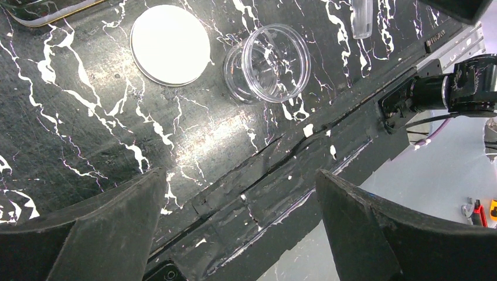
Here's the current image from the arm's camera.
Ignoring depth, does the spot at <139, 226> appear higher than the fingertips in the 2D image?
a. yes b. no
b

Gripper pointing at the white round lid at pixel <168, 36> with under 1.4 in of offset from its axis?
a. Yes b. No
b

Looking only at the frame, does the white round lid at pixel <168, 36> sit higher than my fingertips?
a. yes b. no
a

